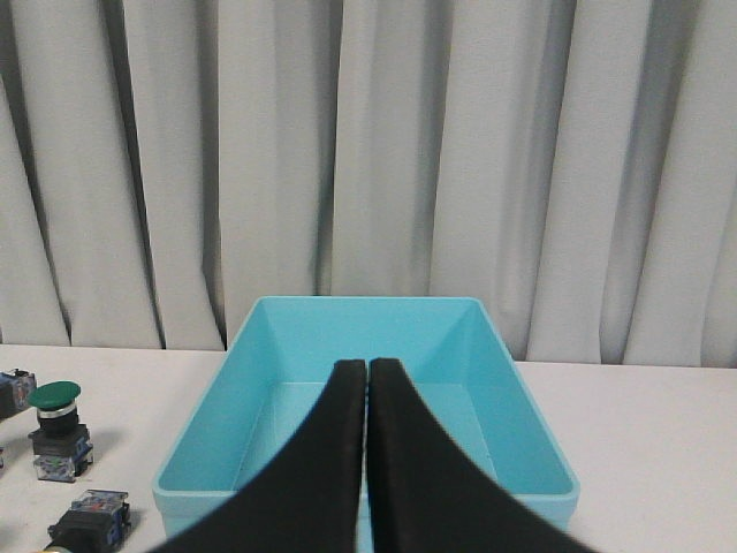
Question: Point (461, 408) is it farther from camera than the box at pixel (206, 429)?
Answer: Yes

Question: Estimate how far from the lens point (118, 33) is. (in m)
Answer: 0.591 metres or so.

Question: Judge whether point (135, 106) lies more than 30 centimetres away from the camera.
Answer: Yes

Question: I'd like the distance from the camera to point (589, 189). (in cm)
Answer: It's about 59.2 centimetres away.

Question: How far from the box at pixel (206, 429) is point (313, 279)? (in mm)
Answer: Somewhere around 296 millimetres.

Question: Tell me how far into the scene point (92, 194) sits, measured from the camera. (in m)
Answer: Looks like 0.633 metres.

